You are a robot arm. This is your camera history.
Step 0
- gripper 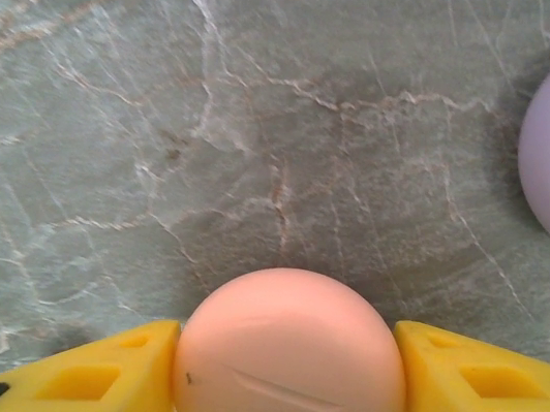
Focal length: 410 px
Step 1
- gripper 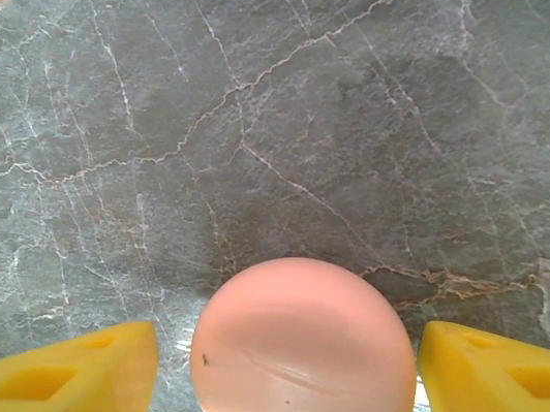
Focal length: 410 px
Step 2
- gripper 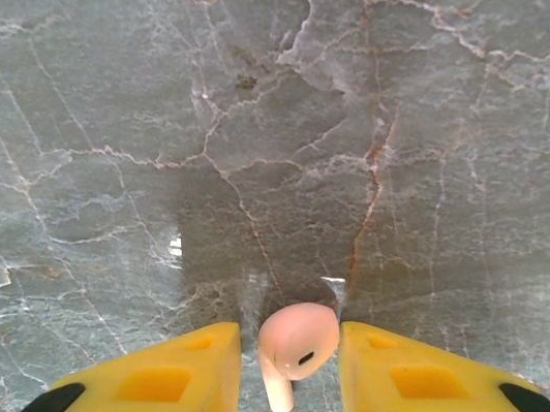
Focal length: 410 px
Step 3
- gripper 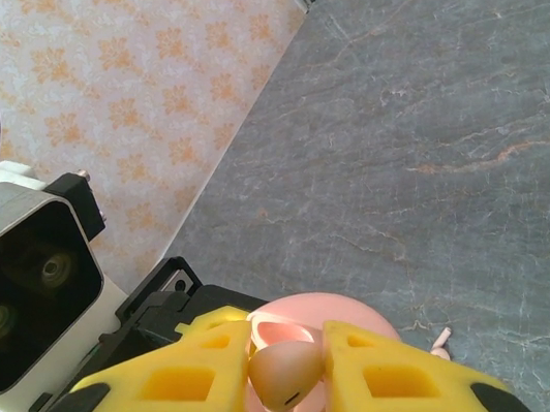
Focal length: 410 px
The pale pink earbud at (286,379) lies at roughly 8.3 cm from the camera.
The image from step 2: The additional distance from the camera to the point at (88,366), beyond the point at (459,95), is 3.9 cm.
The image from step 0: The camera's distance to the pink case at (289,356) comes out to 7.8 cm.
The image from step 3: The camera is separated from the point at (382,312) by 39.5 cm.
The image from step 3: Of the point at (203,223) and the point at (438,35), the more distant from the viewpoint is the point at (203,223).
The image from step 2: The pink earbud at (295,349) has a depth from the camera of 8.7 cm.
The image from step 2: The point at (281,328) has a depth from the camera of 8.8 cm.
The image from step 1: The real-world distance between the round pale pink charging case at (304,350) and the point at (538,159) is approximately 6.0 cm.
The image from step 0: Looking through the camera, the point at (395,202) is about 9.2 cm away.
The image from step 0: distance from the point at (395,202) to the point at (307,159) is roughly 2.2 cm
